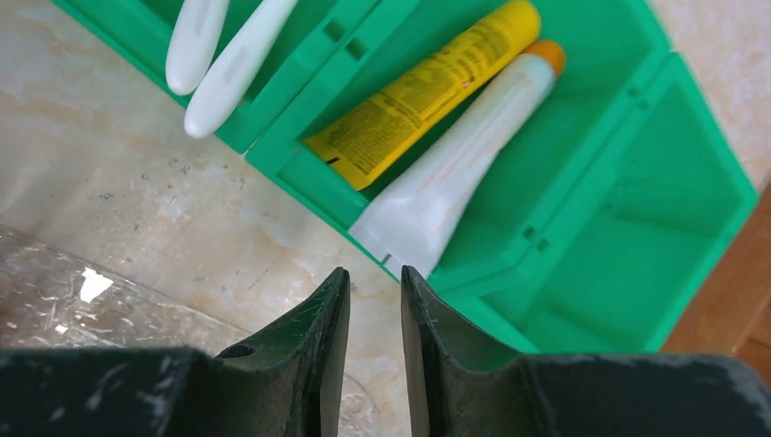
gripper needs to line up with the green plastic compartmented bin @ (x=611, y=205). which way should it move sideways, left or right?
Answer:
Right
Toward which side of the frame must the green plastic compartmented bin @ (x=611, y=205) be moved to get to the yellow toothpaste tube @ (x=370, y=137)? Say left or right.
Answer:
Left
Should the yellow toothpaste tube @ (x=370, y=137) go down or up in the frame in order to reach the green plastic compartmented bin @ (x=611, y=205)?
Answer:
Down
